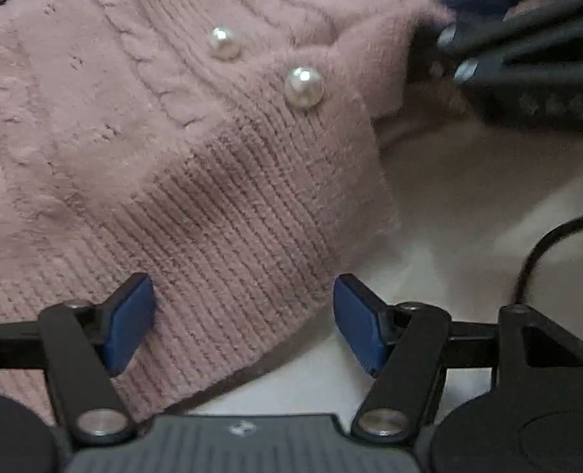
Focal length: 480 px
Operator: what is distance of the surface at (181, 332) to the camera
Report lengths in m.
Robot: 0.146m
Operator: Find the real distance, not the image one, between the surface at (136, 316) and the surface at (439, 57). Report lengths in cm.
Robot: 12.1cm
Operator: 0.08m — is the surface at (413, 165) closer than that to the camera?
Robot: no
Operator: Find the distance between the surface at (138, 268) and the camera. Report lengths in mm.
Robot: 152mm
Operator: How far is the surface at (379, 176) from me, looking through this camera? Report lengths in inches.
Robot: 6.4in
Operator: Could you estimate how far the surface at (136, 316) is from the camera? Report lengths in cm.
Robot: 12.0cm
